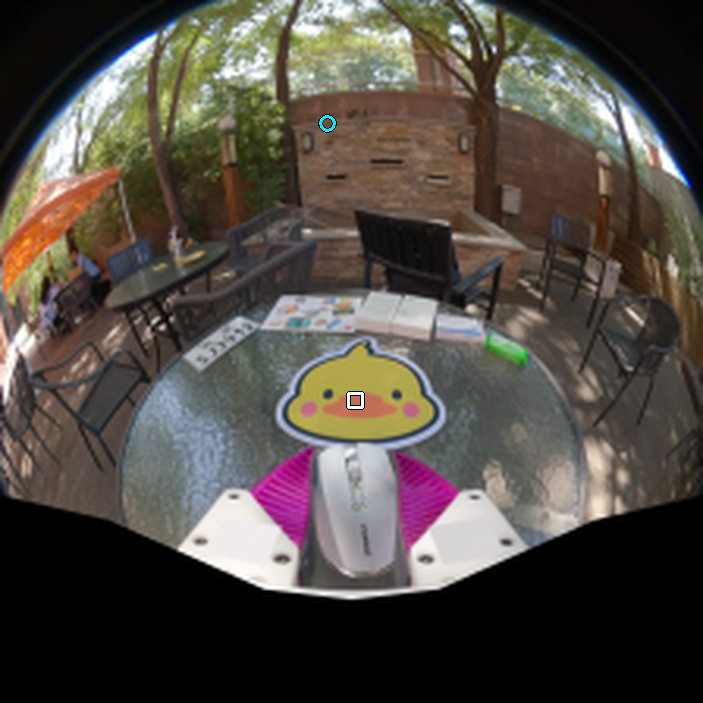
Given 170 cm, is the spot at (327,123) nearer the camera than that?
No
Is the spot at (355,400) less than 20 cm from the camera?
No
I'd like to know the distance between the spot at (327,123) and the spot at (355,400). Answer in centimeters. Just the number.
413
